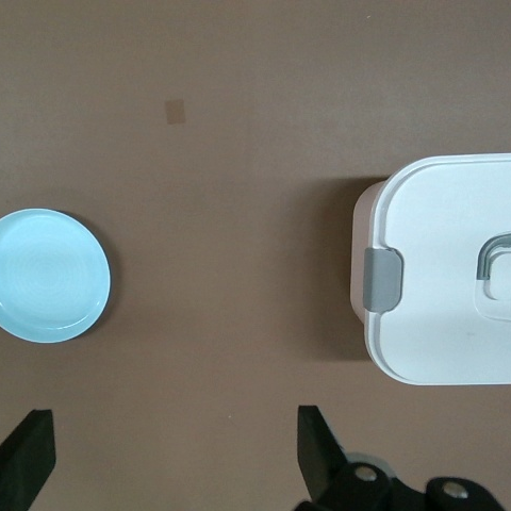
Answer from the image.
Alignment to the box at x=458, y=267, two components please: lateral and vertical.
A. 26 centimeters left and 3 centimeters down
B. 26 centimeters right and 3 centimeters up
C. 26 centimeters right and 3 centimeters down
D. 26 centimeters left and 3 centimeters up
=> B
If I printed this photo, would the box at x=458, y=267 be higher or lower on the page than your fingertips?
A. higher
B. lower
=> A
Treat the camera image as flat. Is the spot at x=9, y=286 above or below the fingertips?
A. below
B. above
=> B
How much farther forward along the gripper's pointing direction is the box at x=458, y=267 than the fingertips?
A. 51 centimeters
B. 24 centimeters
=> B
